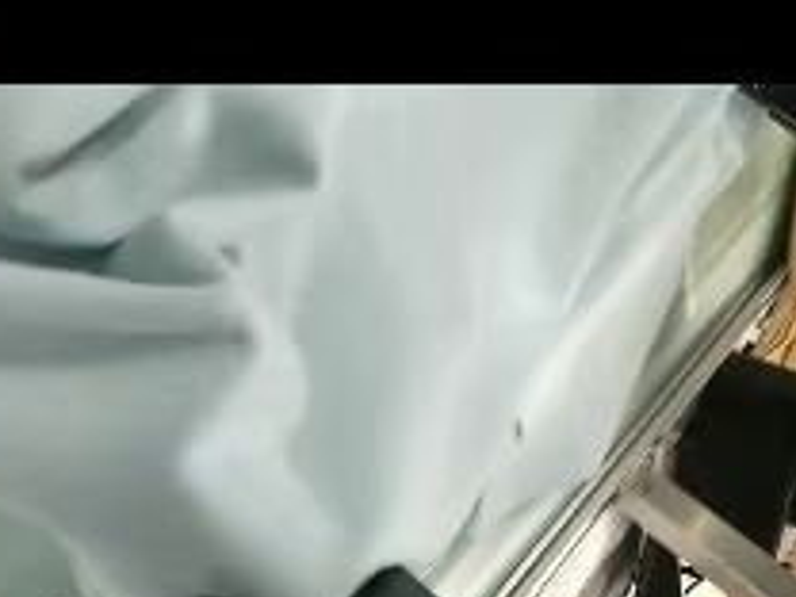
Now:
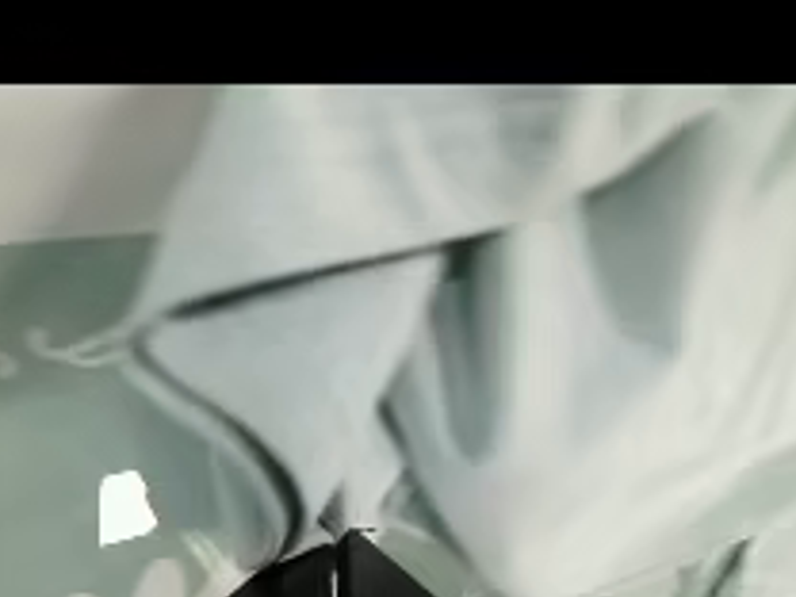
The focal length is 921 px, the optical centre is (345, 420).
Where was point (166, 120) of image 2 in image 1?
out of view
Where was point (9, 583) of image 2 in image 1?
out of view
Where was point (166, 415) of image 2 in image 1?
out of view
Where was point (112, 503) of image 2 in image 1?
out of view
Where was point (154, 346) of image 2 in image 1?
out of view
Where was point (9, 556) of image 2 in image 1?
out of view
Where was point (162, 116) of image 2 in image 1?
out of view
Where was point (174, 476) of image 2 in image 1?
out of view
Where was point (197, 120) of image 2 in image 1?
out of view
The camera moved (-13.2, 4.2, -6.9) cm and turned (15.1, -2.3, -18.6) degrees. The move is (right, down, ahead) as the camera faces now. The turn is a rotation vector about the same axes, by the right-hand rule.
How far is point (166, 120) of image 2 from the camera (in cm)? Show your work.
In image 1: out of view, so can't triangulate
Depth by eye ~ 15.6 cm
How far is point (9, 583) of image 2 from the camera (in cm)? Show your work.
In image 1: out of view, so can't triangulate
Depth by eye ~ 17.9 cm
